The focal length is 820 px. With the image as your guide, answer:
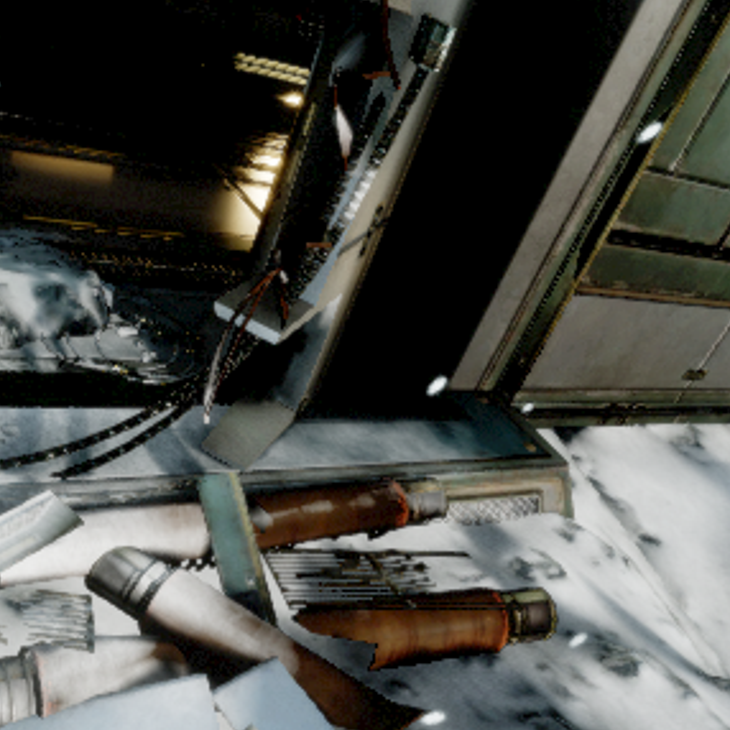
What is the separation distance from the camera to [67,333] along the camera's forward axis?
14.0 ft

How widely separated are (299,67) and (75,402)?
8.81 m

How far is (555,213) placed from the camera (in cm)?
492

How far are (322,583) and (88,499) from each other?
107 centimetres

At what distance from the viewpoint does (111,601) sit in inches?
123

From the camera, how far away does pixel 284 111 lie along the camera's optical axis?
10858 mm

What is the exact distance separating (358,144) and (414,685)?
219cm

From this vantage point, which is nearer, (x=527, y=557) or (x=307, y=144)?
(x=307, y=144)

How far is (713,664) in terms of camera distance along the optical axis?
4817 mm

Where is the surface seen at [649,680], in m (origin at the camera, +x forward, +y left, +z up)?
(3.69, -1.26, -1.44)

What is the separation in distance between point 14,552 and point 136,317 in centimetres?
210

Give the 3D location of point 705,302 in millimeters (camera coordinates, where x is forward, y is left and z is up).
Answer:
(5993, -2305, 380)

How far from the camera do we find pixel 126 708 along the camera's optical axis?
8.47 feet

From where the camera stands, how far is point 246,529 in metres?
3.47

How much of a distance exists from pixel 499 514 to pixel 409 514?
810 millimetres

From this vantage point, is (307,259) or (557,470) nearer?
(307,259)

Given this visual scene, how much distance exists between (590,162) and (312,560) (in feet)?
8.85

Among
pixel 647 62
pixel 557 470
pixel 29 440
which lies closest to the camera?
pixel 29 440

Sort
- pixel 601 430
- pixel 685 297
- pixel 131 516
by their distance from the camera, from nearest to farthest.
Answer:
pixel 131 516
pixel 685 297
pixel 601 430

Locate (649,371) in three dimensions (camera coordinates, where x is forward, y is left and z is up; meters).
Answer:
(6.17, -2.01, -0.09)

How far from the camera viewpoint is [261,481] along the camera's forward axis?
3834 millimetres

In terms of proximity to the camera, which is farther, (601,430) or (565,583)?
(601,430)

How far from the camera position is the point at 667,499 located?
584 cm
